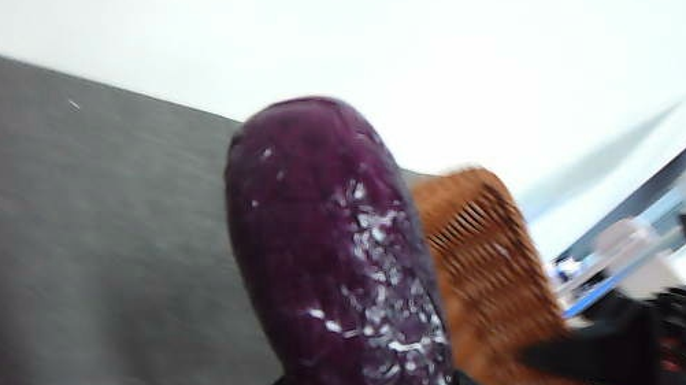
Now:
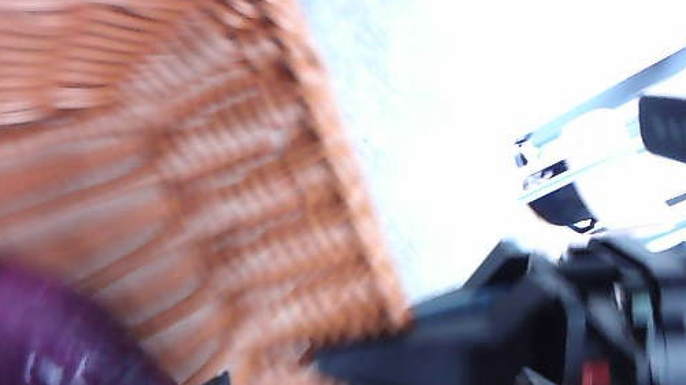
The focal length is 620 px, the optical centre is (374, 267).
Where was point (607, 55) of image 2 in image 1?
[610, 170]
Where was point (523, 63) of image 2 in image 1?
[537, 194]
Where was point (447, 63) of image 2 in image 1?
hidden
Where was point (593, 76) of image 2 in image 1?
[604, 188]
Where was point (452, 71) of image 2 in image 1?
hidden
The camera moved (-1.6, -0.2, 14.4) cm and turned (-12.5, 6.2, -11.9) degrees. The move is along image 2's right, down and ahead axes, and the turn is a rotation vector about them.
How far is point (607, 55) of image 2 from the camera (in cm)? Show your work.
Match in image 1: (610, 170)
Lens distortion: small
Corrected for the turn = (610, 170) rotated by (12.5, -6.2, 11.9) degrees = (575, 78)
Disparity in x = 575 - 607 = -32 px
Pixels from centre = 575 - 374 = 201 px
Depth = (focal length * move right - pixels from centre * move ahead) / disparity = (620 * (-1.6) - 201 * 14.4) / (-32) = (-992 - 2894.4) / (-32) = -3886.4 / (-32) = 121.5 cm
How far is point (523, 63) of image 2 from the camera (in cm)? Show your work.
Match in image 1: (537, 194)
Lens distortion: small
Corrected for the turn = (537, 194) rotated by (12.5, -6.2, 11.9) degrees = (499, 85)
Disparity in x = 499 - 523 = -24 px
Pixels from centre = 499 - 374 = 125 px
Depth = (focal length * move right - pixels from centre * move ahead) / disparity = (620 * (-1.6) - 125 * 14.4) / (-24) = (-992 - 1800) / (-24) = -2792 / (-24) = 116.3 cm
